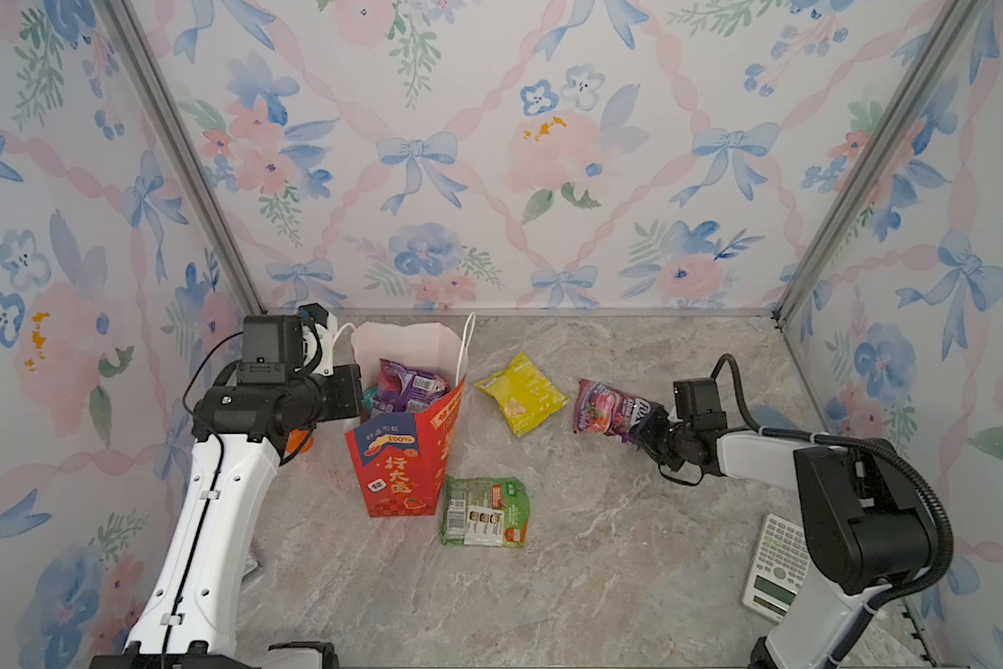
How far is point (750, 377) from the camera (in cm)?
112.4
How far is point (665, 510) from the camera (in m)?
0.941
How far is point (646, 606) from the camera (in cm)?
84.1
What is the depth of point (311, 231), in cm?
111.3
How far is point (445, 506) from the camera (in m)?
0.934
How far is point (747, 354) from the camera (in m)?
1.167
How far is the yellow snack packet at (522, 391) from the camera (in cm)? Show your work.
Real size ≈ 11.3 cm
Endpoints: (501, 409), (543, 373)
Apparent size = √((543 - 501)² + (409 - 373)²) = 55 px
Focal length ≈ 550 px
Distance = focal length · real size / apparent size = 550 · 11.3 / 55 = 113.0 cm
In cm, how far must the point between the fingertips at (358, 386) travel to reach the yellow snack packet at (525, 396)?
37.7
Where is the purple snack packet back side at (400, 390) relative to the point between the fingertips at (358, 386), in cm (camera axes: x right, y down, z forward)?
4.6, 0.8, 8.5
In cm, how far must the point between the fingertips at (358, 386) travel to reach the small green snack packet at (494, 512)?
32.8
